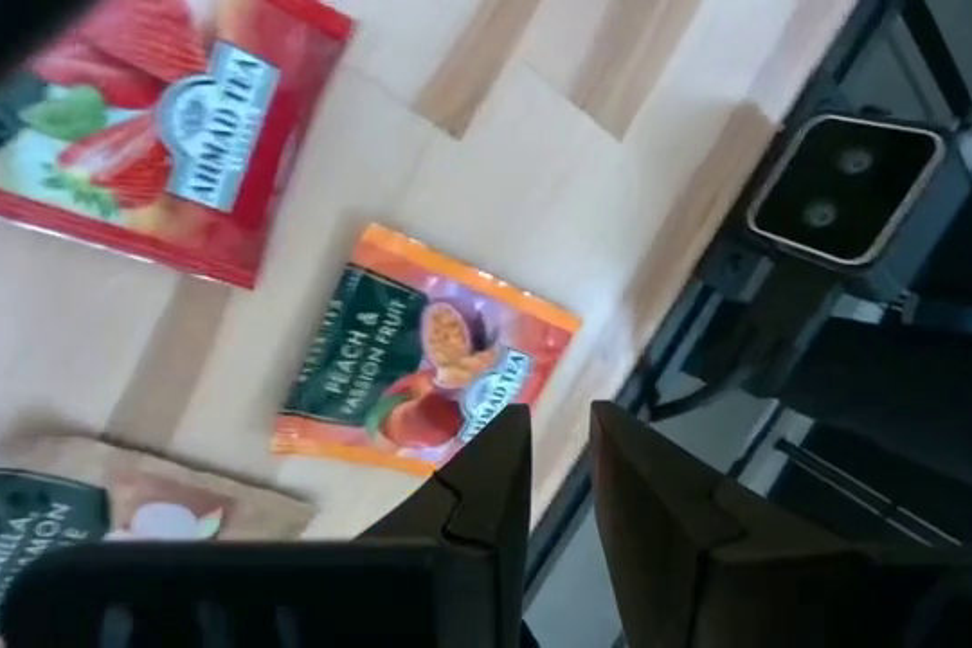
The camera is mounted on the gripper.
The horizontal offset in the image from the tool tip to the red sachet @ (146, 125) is 8.2 cm left.
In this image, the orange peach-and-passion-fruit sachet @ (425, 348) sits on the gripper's left.
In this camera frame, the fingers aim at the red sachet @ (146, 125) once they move up.
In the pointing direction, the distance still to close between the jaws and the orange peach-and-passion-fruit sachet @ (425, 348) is 5.5 cm.
